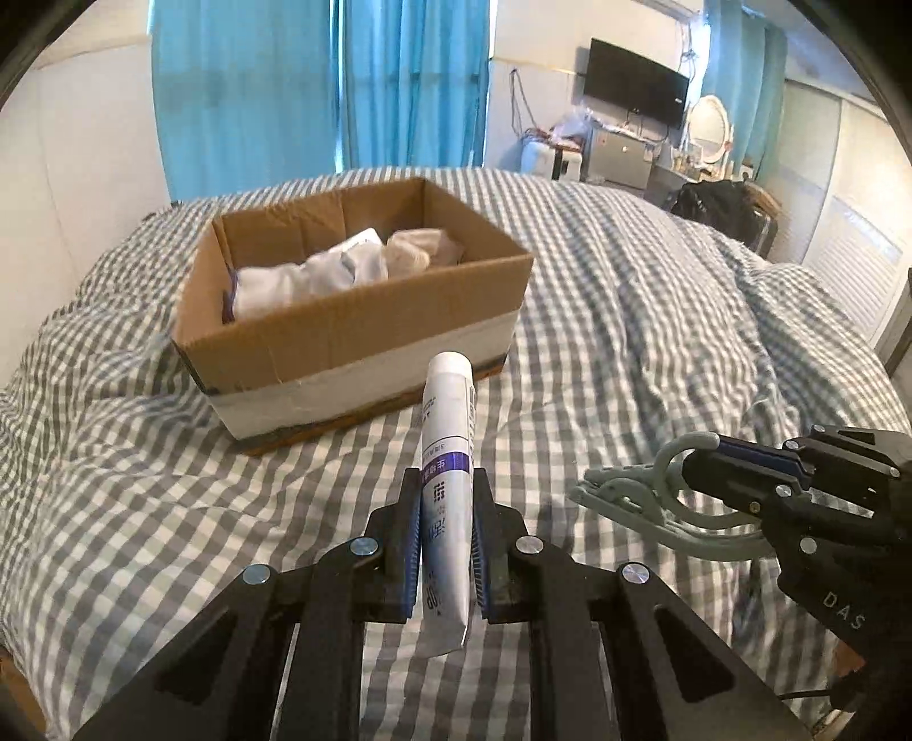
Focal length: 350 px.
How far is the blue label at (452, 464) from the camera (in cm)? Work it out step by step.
True span ≈ 1.6 cm
Endpoints: (422, 474), (469, 459)
Span in the image = √((469 − 422)² + (474 − 459)²) = 49 px
Distance = focal length × true span ÷ span in the image = 350 × 1.6 ÷ 49 = 11.4 cm
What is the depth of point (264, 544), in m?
0.163
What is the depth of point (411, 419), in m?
0.246
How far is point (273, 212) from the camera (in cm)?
26.1
